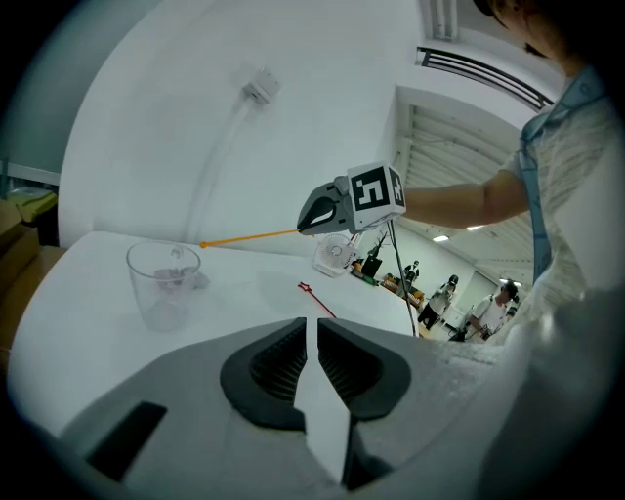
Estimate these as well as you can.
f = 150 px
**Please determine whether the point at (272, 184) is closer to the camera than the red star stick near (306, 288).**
No

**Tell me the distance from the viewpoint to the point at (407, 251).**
Approximately 438.4 cm

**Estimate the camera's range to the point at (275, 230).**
Approximately 67.1 cm

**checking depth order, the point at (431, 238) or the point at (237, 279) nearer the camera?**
The point at (237, 279)

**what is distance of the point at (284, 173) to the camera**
Approximately 55.0 cm

